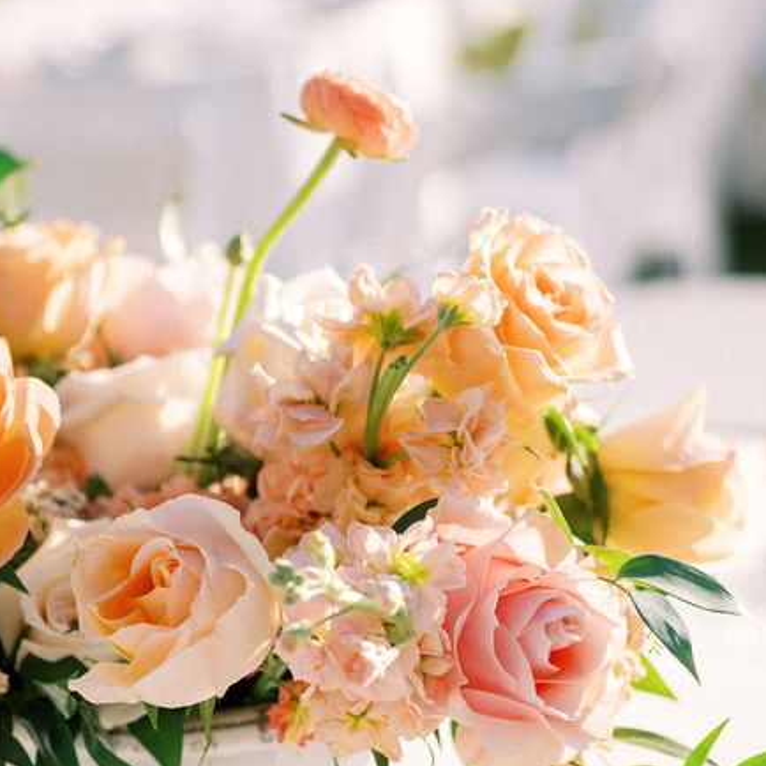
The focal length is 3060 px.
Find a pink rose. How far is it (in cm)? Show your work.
Position in the image: (530, 641)
Opposite edges: (502, 514), (555, 765)
Apparent size = sqrt((555 - 502)^2 + (765 - 514)^2) = 257 px
Actual size ≈ 7.5 cm
Distance = focal length * actual size / apparent size = 3060 * 7.5 / 257 = 89.3 cm
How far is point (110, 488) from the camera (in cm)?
106.2
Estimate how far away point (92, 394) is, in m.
1.053
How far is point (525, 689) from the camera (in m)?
0.892
